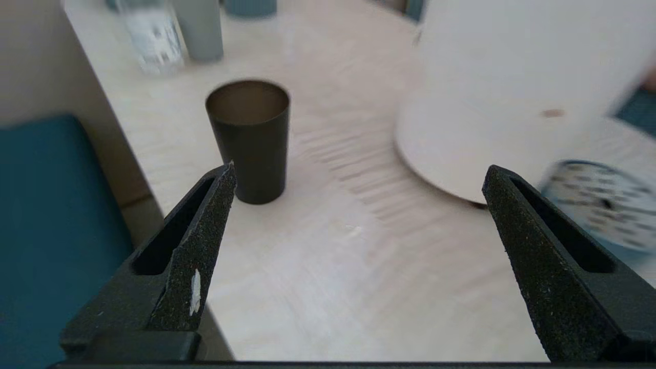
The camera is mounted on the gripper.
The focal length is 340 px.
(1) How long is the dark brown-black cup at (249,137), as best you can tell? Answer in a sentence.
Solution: The estimate for the length of the dark brown-black cup at (249,137) is 12.8 cm.
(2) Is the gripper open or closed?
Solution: The gripper is open.
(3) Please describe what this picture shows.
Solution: Two black gripper fingers reach over a pale tabletop holding a dark cup, a large white object, a round patterned item and a few blurry containers at the back, with a teal seat off to the left.
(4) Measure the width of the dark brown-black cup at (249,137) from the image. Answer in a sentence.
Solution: The width of the dark brown-black cup at (249,137) is 6.9 cm.
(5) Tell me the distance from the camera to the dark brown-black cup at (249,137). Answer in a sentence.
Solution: The distance between the lens and the dark brown-black cup at (249,137) is 29.8 cm.
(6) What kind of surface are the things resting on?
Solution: A pale, light-coloured tabletop
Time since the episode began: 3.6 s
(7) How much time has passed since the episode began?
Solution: 3.6 seconds have passed since the episode began.
